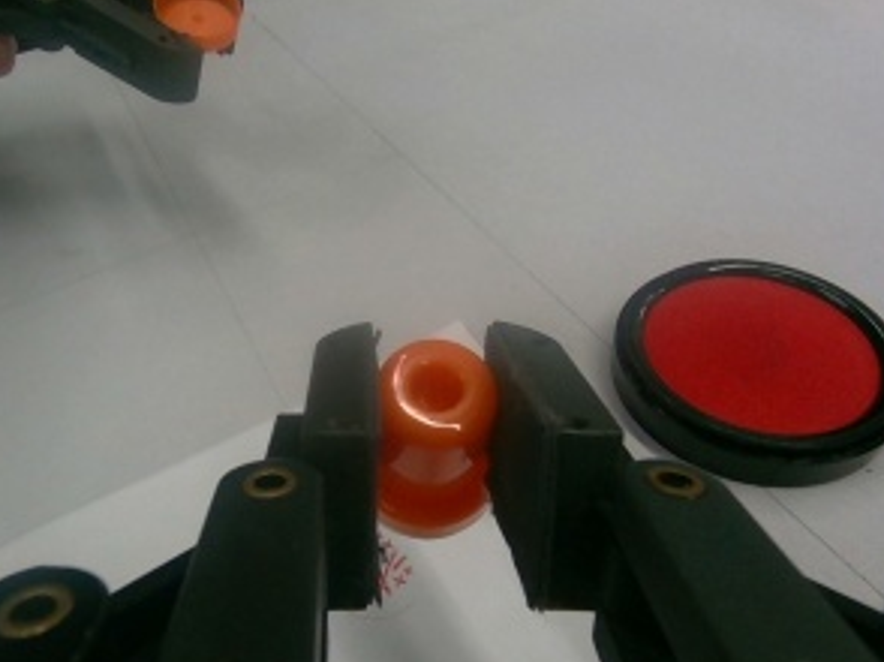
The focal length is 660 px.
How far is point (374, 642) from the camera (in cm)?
14.4
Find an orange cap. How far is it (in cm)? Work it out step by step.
Pixel: (205, 25)
Opposite edges: (157, 16), (239, 16)
Span in pixels = 239 - 157 = 82 px
True span ~ 2.5 cm
Distance from the camera = focal length * true span / span in pixels = 660 * 2.5 / 82 = 20.1 cm
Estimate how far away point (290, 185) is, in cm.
27.2
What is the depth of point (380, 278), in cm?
22.6
